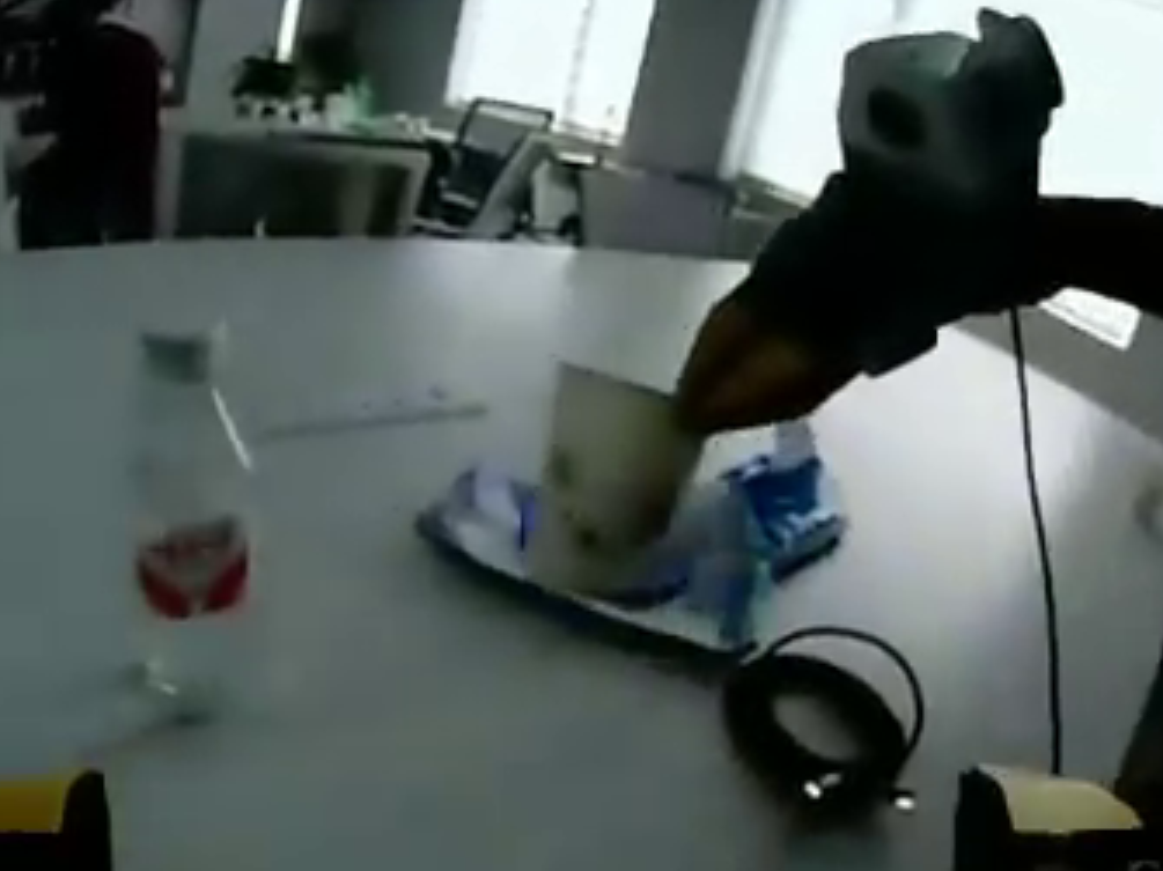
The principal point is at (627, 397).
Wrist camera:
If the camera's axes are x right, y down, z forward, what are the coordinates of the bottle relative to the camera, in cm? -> [-13.5, 1.1, 24.2]
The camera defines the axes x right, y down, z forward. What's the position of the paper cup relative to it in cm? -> [1.8, 1.1, 26.9]
